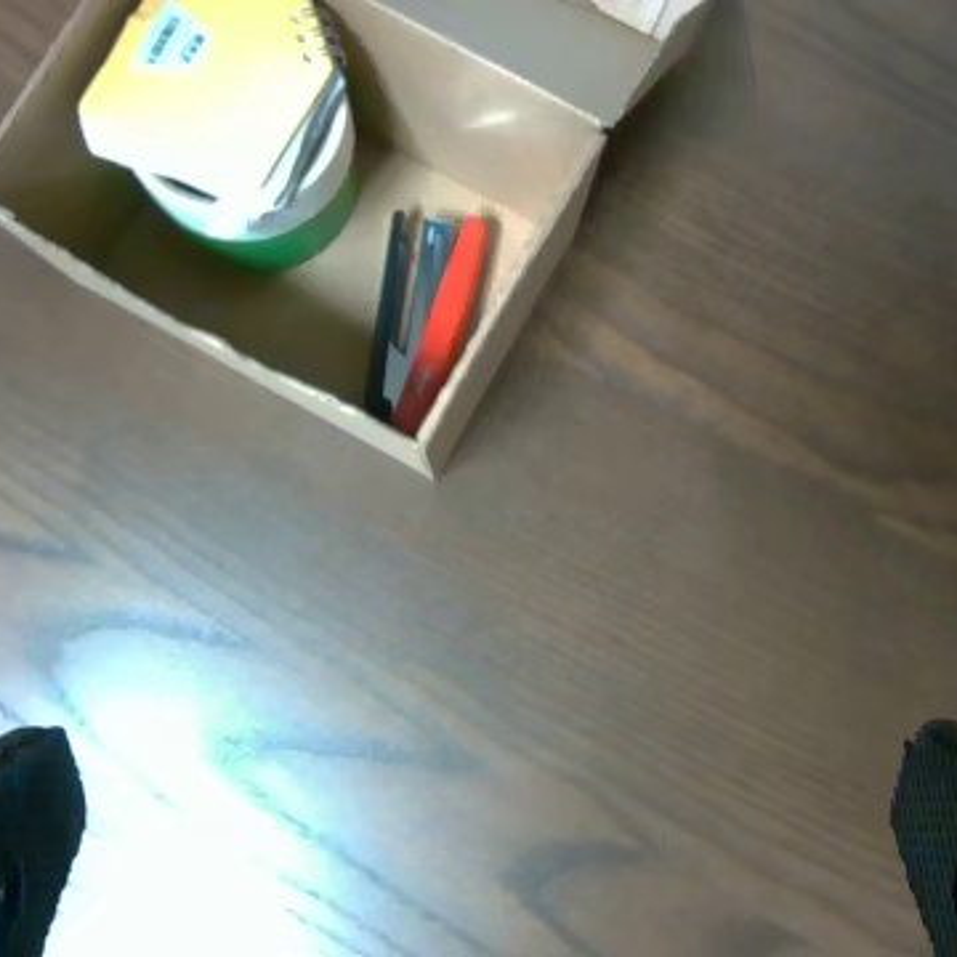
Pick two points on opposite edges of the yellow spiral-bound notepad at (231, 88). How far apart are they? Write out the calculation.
True size ≈ 7.5 cm
Edges: (115, 49), (309, 114)
Size in pixels = √((309 - 115)² + (114 - 49)²) = 205 px
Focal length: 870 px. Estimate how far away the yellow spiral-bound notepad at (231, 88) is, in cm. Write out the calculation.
Distance = focal length × true size / size in pixels = 870 × 7.5 / 205 = 31.8 cm
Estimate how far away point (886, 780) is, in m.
0.379
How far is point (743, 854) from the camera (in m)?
0.375
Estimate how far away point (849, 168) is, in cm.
41.3
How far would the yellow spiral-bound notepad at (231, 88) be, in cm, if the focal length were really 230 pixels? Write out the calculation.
Distance = focal length × true size / size in pixels = 230 × 7.5 / 205 = 8.4 cm
